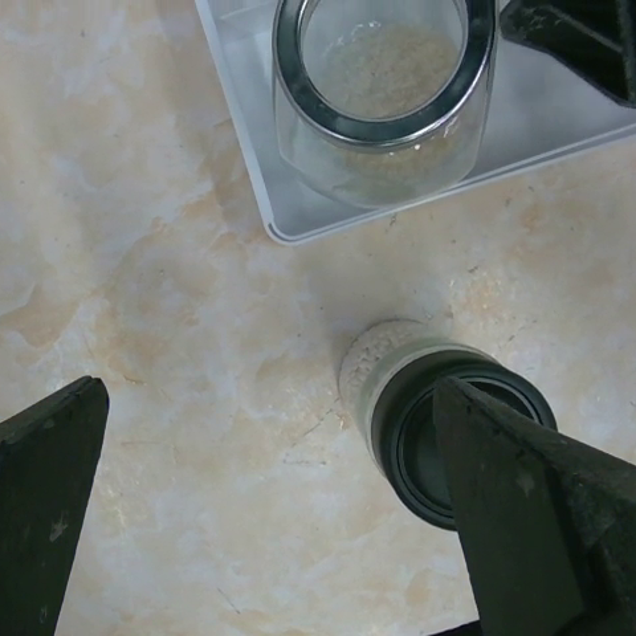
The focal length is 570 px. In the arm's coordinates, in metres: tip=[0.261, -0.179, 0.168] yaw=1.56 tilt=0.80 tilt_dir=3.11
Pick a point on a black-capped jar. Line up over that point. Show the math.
Black-capped jar: pixel (419, 423)
Going straight down, the gripper lands at: (262, 334)
Gap right in the picture ≈ 0.053 m
Gap up in the picture ≈ -0.020 m
Picture right, in the arm's axes = (cos(yaw), sin(yaw)) = (cos(1.56), sin(1.56)) = (0.011, 1.000)
Picture up, in the arm's axes = (-sin(yaw), cos(yaw)) = (-1.000, 0.011)
Move = gap right × picture right + gap up × picture up = 0.053 × (0.011, 1.000) + (-0.020) × (-1.000, 0.011) = (0.021, 0.053) m
Goal = tip + move = (0.261, -0.179) + (0.021, 0.053) = (0.282, -0.126) m
Distance to move = √(0.021² + 0.053²) = 0.057 m
Lined up to begin with (within 0.02 m)? 0.057 ≥ 0.02, so no
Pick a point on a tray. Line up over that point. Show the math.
Tray: pixel (559, 126)
Going straight down, the gripper lands at: (262, 334)
Gap right in the picture ≈ 0.152 m
Gap up in the picture ≈ 0.107 m
Picture right, in the arm's axes = (cos(yaw), sin(yaw)) = (cos(1.56), sin(1.56)) = (0.011, 1.000)
Picture up, in the arm's axes = (-sin(yaw), cos(yaw)) = (-1.000, 0.011)
Move = gap right × picture right + gap up × picture up = 0.152 × (0.011, 1.000) + 0.107 × (-1.000, 0.011) = (-0.105, 0.153) m
Goal = tip + move = (0.261, -0.179) + (-0.105, 0.153) = (0.156, -0.026) m
Distance to move = √((-0.105)² + 0.153²) = 0.186 m
Lined up to begin with (within 0.02 m)? 0.186 ≥ 0.02, so no
